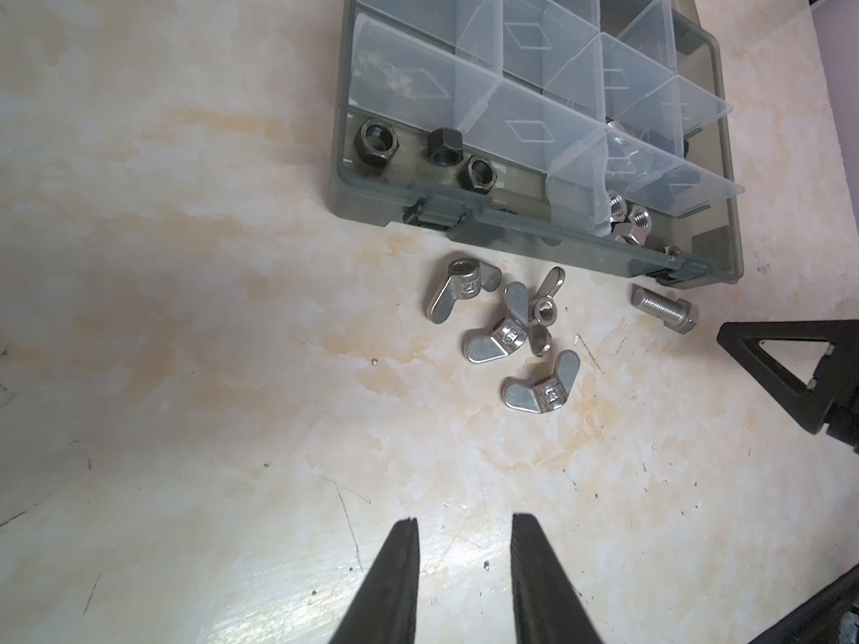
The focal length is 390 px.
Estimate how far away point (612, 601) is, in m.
0.255
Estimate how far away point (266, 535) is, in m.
0.173
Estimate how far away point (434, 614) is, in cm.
20.2
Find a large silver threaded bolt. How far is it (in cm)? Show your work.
Pixel: (678, 313)
Endpoints: (632, 296), (696, 322)
Apparent span = √((696 - 632)² + (322 - 296)²) = 69 px
Real span ≈ 5.4 cm
Depth = focal length × real span / apparent span = 390 × 5.4 / 69 = 30.5 cm
